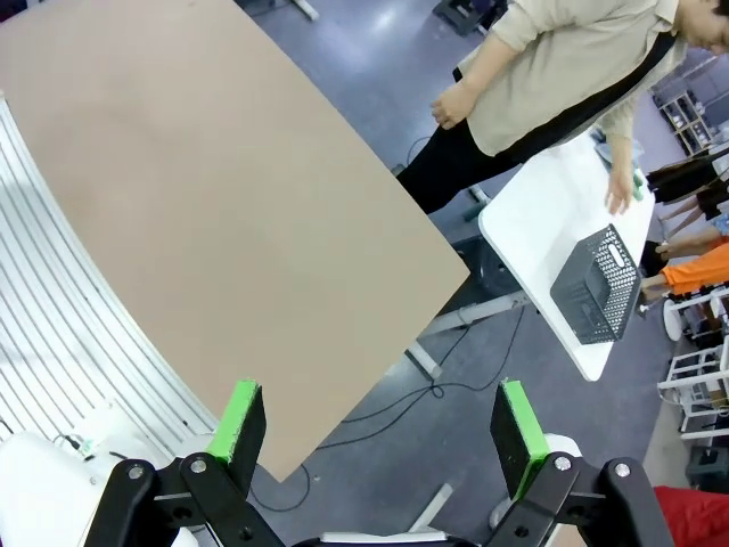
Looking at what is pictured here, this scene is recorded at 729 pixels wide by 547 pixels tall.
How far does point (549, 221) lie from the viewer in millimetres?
1116

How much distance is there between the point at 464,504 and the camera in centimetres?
174.9

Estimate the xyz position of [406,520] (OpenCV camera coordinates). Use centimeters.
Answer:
(17.2, 105.6, 160.8)

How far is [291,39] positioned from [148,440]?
2146 millimetres

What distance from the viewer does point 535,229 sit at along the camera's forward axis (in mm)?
1076

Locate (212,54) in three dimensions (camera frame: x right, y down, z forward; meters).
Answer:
(-0.339, -0.497, 0.768)

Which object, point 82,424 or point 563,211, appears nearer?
point 82,424

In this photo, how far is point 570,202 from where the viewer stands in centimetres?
120.1

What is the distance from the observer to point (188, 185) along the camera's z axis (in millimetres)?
678

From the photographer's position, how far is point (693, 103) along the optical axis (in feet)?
15.956

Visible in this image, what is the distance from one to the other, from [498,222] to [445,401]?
111.0 cm

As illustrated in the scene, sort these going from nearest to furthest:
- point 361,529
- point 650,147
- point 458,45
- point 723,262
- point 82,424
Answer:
point 82,424 → point 361,529 → point 723,262 → point 458,45 → point 650,147

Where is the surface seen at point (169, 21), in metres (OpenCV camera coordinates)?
(-0.456, -0.598, 0.742)

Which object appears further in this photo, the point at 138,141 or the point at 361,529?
the point at 361,529

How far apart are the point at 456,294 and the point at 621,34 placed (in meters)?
1.186

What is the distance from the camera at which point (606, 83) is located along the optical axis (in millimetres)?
782

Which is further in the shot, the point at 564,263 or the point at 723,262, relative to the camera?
the point at 723,262

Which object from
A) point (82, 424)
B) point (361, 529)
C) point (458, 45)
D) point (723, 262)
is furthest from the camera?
point (458, 45)

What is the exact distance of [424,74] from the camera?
7.914 feet

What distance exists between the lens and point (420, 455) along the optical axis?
1.727 meters

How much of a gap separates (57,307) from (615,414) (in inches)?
122.91

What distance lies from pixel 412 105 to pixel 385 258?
1770mm

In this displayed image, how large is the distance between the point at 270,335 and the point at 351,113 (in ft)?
5.517
